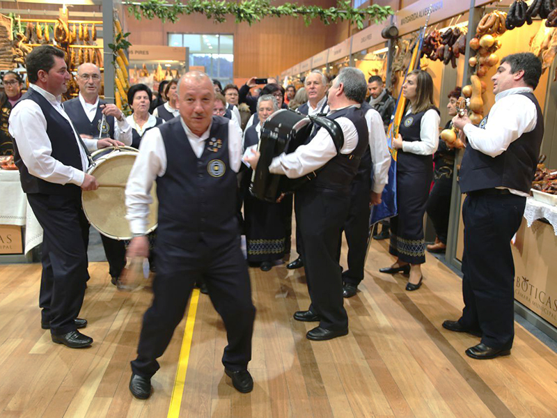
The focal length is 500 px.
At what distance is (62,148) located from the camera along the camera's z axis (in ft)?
9.66

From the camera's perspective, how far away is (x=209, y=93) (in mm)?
2242

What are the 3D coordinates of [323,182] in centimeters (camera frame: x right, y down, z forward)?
(27, -16, 303)

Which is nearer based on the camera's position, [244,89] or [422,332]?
[422,332]

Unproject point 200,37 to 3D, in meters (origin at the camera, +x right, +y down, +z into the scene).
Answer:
(-3.20, -6.98, 20.25)

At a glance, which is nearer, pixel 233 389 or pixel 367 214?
pixel 233 389

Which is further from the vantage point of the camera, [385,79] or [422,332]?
[385,79]

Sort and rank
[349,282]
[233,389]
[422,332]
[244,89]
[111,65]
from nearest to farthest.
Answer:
1. [233,389]
2. [422,332]
3. [349,282]
4. [111,65]
5. [244,89]

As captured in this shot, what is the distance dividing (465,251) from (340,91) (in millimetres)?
1294

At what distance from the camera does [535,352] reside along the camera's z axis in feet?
10.5

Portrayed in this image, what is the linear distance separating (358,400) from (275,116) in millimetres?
1644

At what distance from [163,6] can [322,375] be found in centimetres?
675

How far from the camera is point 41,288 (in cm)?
332

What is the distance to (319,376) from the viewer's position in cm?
283

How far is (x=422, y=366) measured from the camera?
117 inches

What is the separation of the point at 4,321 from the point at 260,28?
61.4 ft

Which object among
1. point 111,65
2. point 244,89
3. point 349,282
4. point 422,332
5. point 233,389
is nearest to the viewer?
point 233,389

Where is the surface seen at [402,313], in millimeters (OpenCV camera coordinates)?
(932, 790, 3738)

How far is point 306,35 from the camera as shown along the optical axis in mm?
20344

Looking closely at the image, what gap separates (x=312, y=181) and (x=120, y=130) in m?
1.72

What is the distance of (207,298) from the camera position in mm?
3975

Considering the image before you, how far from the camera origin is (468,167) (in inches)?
119

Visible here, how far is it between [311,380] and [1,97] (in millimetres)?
5132
